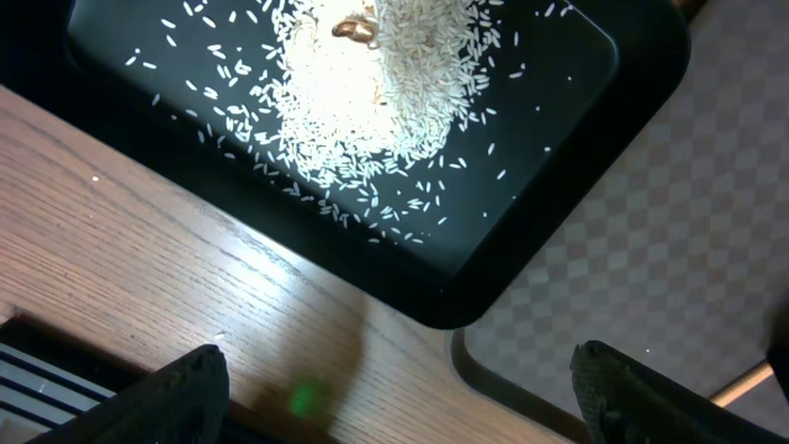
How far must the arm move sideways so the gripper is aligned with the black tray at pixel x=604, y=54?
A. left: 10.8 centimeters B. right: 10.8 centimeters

B

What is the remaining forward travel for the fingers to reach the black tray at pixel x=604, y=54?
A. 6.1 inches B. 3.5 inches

A

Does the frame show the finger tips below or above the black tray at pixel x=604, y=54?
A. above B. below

B

